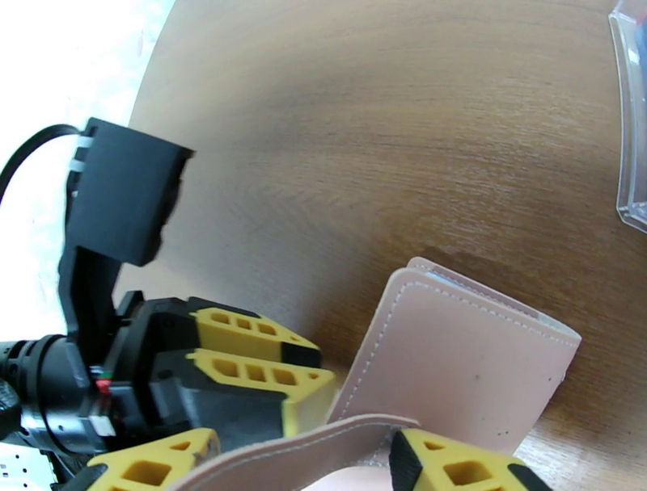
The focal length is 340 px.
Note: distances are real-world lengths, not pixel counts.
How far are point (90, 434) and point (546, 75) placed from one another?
0.741ft

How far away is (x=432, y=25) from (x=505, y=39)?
0.042 meters

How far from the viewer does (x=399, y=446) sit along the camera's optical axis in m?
0.083

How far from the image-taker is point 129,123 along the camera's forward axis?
1.454ft

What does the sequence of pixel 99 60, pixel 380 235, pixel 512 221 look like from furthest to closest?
1. pixel 99 60
2. pixel 380 235
3. pixel 512 221

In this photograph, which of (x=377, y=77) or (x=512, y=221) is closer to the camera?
(x=512, y=221)

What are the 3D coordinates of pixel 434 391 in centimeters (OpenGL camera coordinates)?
(4.3, -4.6, -11.5)

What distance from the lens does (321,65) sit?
7.15 inches

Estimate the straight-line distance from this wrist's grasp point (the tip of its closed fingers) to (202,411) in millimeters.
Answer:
43

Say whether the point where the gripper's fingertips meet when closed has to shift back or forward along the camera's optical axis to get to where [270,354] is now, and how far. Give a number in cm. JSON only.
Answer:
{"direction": "forward", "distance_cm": 5.2}

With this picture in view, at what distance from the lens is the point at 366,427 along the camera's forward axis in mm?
88

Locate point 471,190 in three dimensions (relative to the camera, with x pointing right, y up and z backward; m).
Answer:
(0.064, 0.031, -0.127)

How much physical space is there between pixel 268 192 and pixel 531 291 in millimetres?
159

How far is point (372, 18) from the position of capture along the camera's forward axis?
15.7 cm

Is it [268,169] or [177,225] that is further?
[177,225]

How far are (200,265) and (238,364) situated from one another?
160mm

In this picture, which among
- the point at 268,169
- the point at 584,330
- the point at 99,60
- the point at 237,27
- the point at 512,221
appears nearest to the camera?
the point at 584,330

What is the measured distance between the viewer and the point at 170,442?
0.241 feet

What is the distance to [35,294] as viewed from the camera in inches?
17.88

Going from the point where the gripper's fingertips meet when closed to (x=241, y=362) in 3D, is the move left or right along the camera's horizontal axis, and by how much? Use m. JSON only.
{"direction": "left", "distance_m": 0.029}

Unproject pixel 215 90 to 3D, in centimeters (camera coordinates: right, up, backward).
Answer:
(-9.1, 15.7, -26.3)

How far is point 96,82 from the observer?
43.0 centimetres

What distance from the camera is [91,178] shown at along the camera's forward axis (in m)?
0.086

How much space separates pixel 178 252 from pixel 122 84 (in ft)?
1.430

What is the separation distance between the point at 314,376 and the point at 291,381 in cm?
1.1

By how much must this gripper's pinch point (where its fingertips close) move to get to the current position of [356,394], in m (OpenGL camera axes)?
(0.013, -0.002, -0.040)
